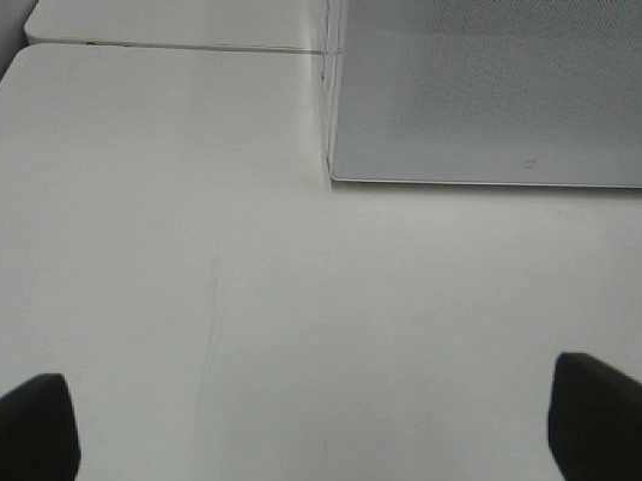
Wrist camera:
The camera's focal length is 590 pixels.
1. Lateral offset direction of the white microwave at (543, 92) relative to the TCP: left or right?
Right.
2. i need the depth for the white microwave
18 in.
